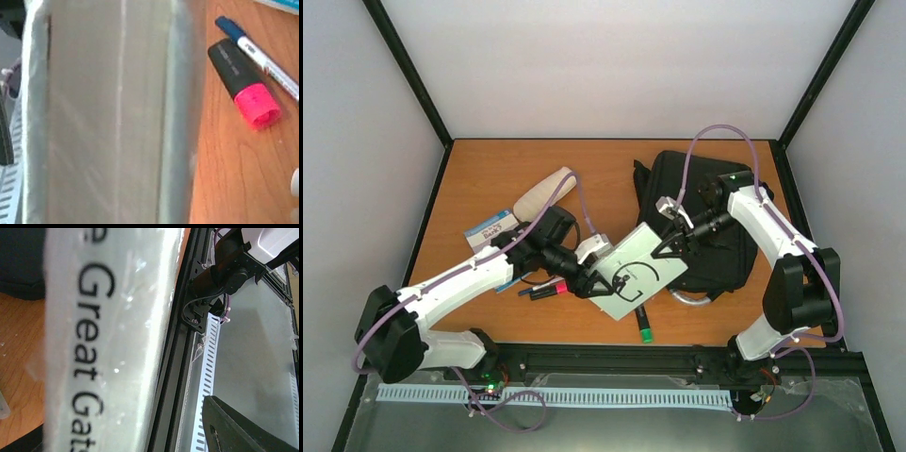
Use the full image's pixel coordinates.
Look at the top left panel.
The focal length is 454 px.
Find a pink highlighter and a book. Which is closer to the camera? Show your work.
Pink highlighter: at (243, 91), depth ≈ 36.3 cm
Book: at (113, 171), depth ≈ 5.3 cm
Compare the depths: 5.3 < 36.3
Closer: book
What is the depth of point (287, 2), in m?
0.394
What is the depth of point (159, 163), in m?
0.053
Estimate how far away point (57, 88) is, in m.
0.050
